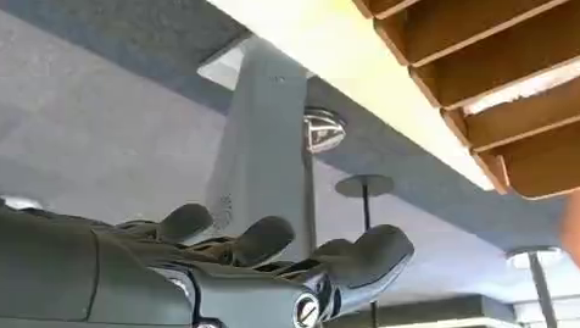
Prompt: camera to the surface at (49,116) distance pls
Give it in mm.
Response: 1848 millimetres

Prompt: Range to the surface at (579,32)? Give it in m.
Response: 0.20 metres

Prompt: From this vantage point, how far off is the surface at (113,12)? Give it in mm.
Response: 1363 millimetres

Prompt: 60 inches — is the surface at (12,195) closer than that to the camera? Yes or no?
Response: No

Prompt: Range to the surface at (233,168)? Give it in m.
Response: 1.38 metres

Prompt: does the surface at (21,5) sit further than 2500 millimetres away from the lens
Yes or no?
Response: No

